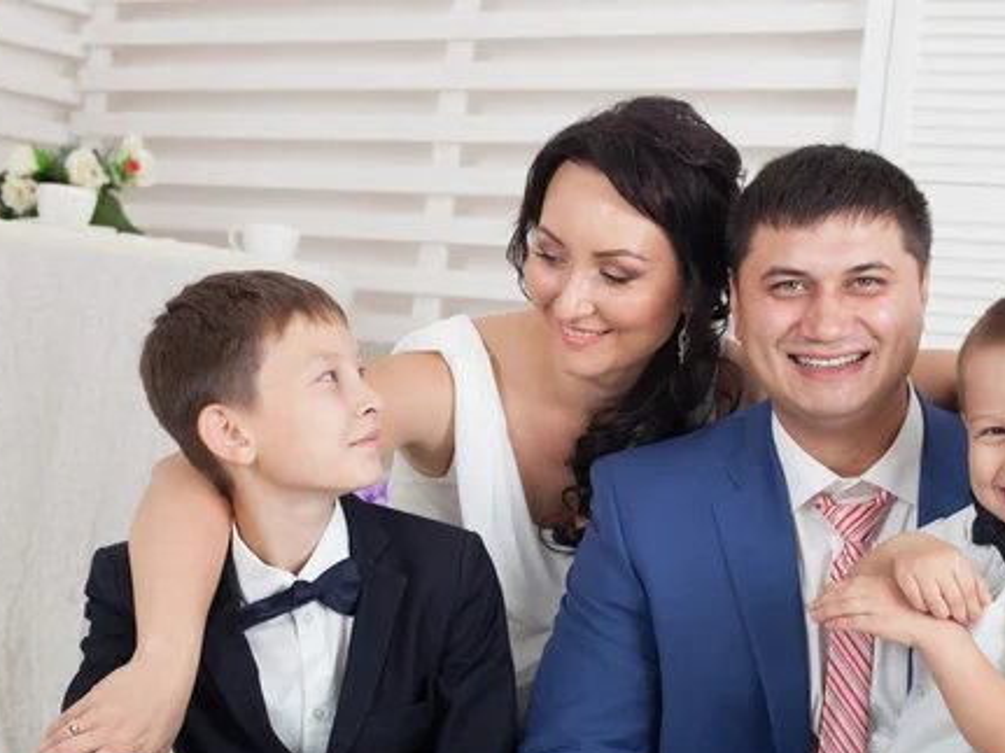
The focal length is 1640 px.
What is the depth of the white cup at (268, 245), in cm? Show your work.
Edge pixels: (227, 234), (298, 246)
Real span ≈ 15.0 cm
Apparent span = √((298 - 227)² + (246 - 234)²) = 72 px
Distance = focal length × real span / apparent span = 1640 × 15.0 / 72 = 341.7 cm
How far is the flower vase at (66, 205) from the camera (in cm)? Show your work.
Edge pixels: (36, 205), (96, 205)
Real span ≈ 11.7 cm
Apparent span = 96 - 36 = 60 px
Distance = focal length × real span / apparent span = 1640 × 11.7 / 60 = 319.8 cm
